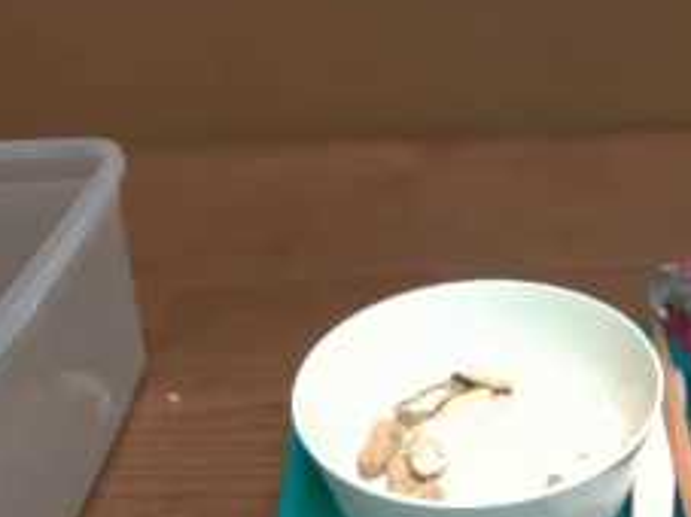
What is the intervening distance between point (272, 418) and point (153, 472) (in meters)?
0.049

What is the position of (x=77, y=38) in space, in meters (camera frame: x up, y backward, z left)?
(0.130, -0.608, 0.155)

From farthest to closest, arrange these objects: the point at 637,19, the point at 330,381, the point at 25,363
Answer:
the point at 637,19 → the point at 330,381 → the point at 25,363

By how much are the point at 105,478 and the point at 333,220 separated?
205 mm

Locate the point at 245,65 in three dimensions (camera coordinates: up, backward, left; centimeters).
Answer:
(11.5, -60.2, 5.7)

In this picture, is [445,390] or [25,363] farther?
[445,390]

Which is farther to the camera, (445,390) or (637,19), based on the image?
(637,19)

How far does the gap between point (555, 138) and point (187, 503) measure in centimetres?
33.9

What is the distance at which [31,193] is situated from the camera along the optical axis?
1.314 ft

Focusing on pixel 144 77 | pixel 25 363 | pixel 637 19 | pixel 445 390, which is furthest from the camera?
pixel 144 77

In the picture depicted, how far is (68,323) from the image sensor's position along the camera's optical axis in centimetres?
33.2

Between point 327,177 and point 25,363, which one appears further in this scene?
point 327,177

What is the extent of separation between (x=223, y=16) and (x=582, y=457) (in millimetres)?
364

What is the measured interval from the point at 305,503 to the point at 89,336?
3.71 inches

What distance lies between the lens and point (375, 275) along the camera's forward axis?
0.479 metres

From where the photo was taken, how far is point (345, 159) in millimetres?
599

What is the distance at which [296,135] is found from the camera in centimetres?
61.9

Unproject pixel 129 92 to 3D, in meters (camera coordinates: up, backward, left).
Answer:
(0.100, -0.621, 0.128)

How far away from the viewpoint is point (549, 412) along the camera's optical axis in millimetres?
352

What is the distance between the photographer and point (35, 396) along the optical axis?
1.027 ft

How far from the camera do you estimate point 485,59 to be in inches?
22.85

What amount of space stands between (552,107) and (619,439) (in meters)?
0.304

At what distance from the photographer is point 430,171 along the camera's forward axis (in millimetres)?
574
